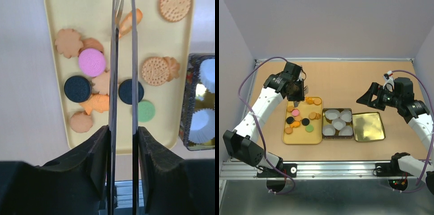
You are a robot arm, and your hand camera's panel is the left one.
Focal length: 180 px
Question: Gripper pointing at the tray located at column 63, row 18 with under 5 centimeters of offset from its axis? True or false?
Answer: false

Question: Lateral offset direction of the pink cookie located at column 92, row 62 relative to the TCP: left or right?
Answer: left

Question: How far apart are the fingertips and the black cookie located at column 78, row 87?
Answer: 17.2 centimeters

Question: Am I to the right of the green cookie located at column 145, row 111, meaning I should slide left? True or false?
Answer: false

